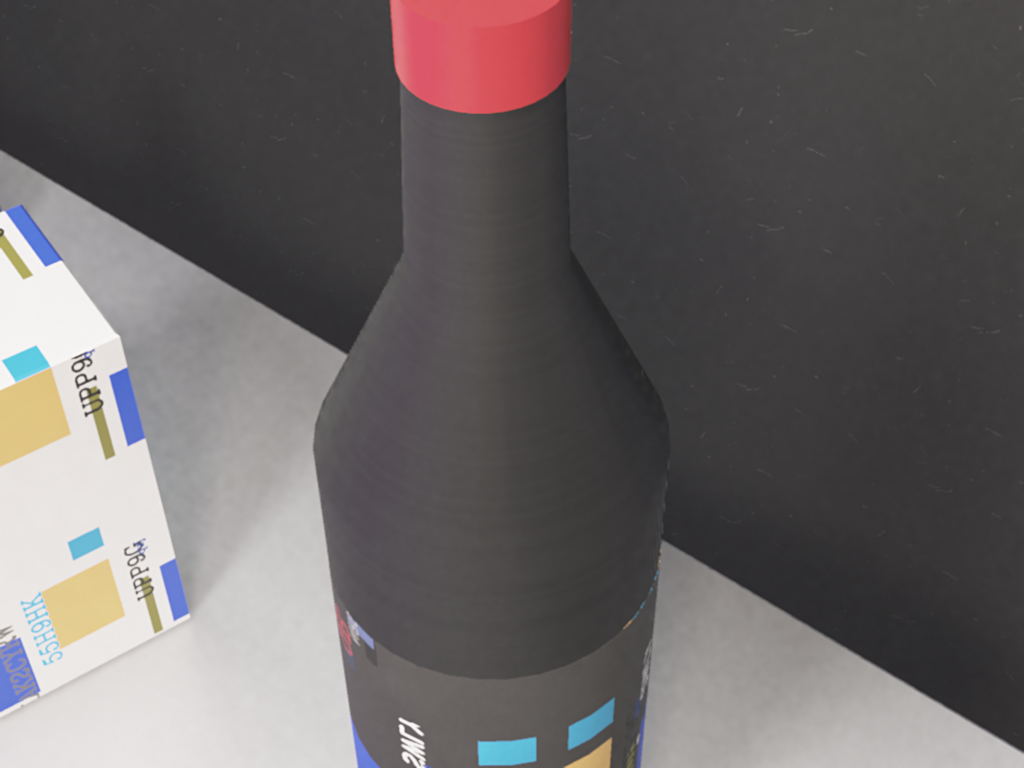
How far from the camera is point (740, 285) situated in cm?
68.1

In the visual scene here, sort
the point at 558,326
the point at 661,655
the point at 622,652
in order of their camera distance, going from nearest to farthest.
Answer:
the point at 558,326 → the point at 622,652 → the point at 661,655

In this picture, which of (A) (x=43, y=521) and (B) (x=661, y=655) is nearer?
(A) (x=43, y=521)

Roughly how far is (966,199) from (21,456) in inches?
12.64

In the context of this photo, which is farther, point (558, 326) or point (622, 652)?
point (622, 652)

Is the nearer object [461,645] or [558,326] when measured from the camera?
[558,326]

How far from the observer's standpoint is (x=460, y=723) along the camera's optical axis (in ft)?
1.24

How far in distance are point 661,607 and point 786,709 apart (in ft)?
0.17

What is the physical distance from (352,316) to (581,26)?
27.9cm

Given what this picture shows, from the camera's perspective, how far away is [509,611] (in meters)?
0.35

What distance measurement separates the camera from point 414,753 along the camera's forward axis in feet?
1.30

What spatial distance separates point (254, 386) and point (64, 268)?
0.513 feet

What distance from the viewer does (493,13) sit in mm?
272

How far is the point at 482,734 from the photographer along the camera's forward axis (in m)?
0.38

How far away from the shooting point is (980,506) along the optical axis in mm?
669

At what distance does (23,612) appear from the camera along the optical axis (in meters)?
0.51

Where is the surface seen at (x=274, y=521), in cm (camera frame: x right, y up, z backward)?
(-8.1, -4.7, -58.5)

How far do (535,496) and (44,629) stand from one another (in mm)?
242

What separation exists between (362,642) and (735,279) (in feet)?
1.12

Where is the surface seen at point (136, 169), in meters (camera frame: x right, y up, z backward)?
(-0.206, 0.118, -0.938)

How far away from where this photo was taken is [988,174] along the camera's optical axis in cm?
56.9

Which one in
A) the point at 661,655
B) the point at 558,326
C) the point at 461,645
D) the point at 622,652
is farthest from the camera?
the point at 661,655

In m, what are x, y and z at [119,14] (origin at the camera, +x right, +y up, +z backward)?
(-0.196, 0.184, -0.853)
